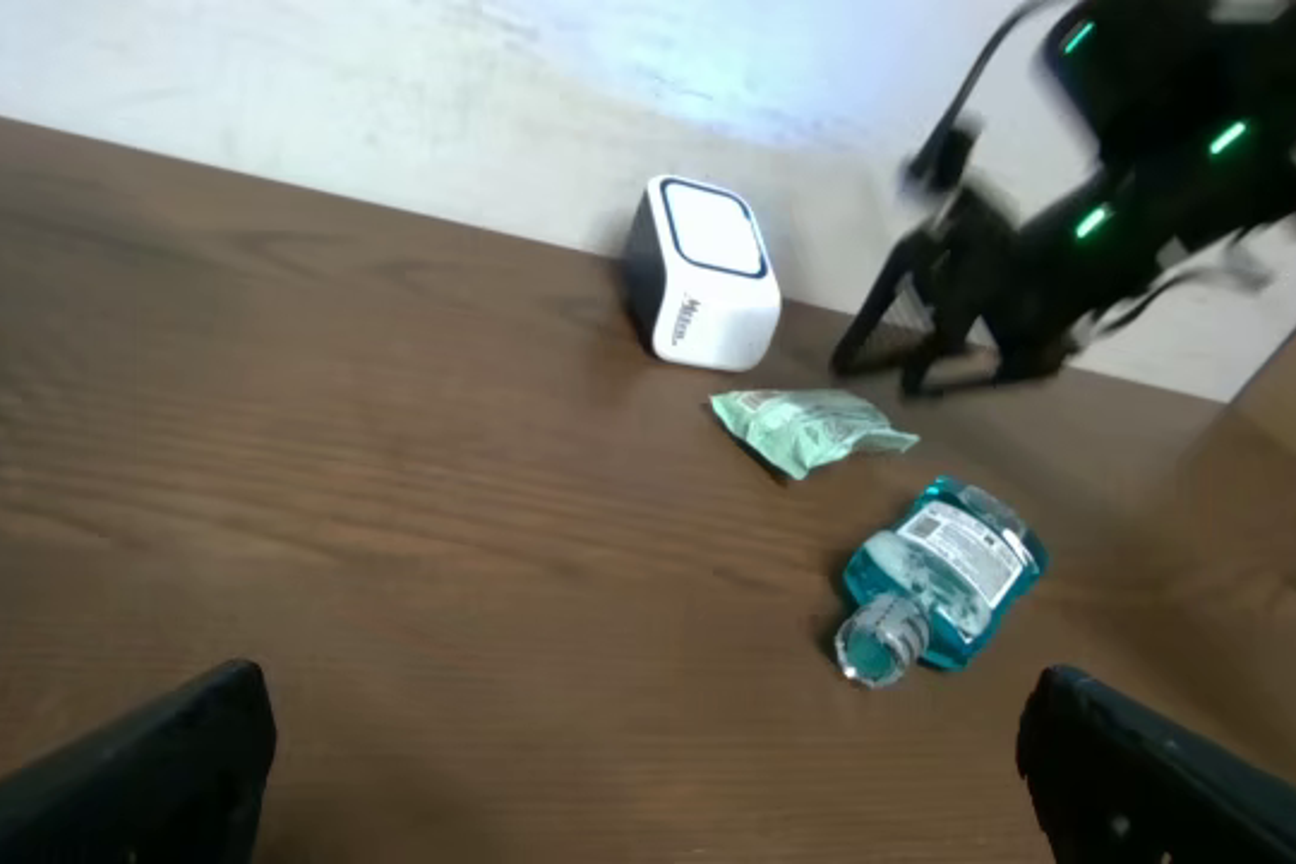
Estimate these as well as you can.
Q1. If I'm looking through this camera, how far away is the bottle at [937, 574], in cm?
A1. 36 cm

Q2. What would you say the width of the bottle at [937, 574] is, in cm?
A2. 7 cm

